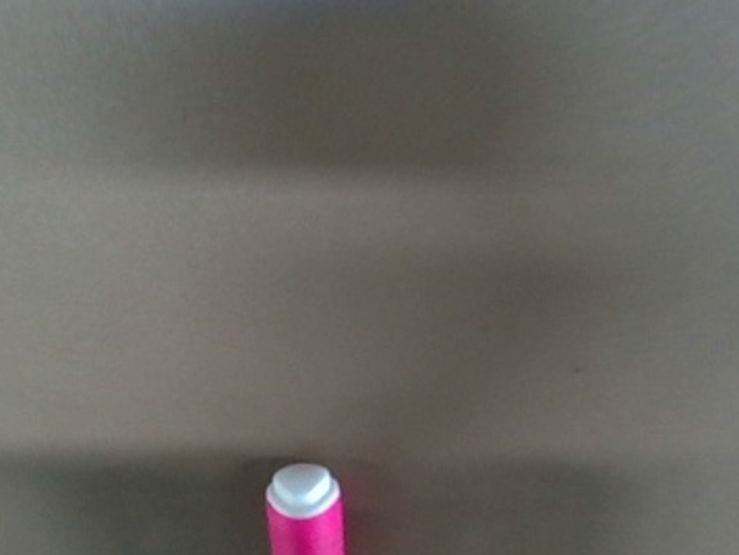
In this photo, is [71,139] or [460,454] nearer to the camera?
[71,139]

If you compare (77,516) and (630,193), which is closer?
(630,193)

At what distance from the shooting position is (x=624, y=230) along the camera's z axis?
157mm

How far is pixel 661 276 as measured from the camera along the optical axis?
160mm

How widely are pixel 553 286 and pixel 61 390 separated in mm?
105

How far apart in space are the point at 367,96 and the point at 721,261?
7.6 cm

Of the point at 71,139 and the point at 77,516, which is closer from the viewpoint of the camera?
the point at 71,139

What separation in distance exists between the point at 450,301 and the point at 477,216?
1.8 cm

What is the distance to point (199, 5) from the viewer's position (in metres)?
0.14

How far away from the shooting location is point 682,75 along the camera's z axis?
0.484 ft

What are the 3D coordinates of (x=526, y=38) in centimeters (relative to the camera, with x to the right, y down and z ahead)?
(2.8, -4.2, 14.6)

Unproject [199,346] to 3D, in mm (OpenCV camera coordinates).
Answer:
(-35, 15, 166)

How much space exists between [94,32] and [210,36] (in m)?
0.02

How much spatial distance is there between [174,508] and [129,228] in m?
0.07

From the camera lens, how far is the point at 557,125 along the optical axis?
5.93 inches

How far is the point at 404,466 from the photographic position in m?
0.17

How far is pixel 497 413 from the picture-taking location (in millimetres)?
170

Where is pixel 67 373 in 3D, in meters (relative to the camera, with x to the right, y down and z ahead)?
(-0.064, 0.021, 0.168)

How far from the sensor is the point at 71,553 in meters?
0.18

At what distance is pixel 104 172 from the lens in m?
0.15

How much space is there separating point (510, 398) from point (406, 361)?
24mm
